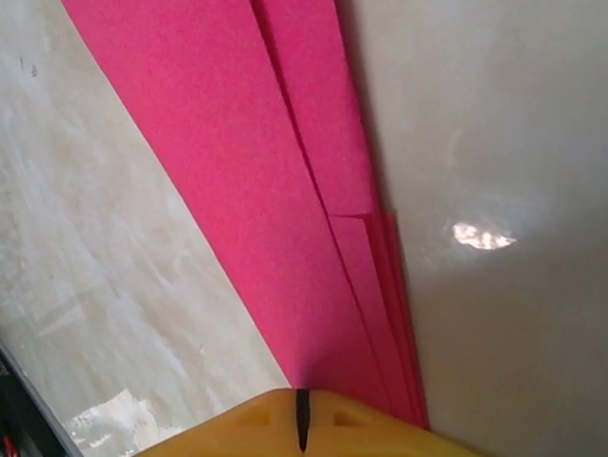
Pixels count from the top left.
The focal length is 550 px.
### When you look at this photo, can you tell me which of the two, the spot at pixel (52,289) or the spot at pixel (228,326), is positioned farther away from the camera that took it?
the spot at pixel (52,289)

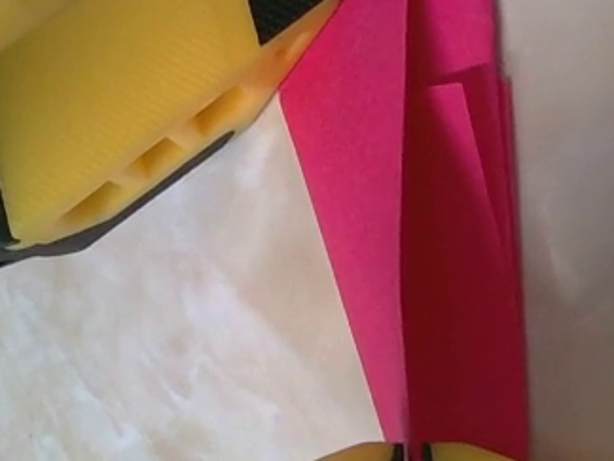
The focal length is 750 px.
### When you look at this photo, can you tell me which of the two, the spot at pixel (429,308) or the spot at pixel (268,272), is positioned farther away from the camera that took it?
the spot at pixel (268,272)

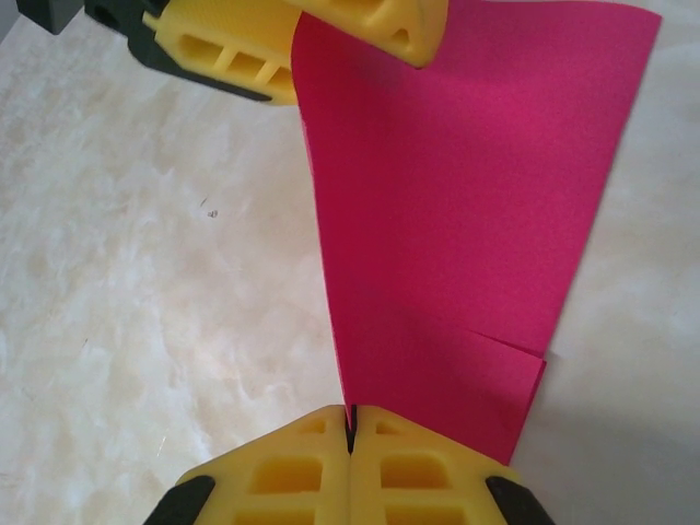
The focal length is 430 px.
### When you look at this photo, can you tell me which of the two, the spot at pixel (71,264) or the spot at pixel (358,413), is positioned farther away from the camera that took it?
the spot at pixel (71,264)

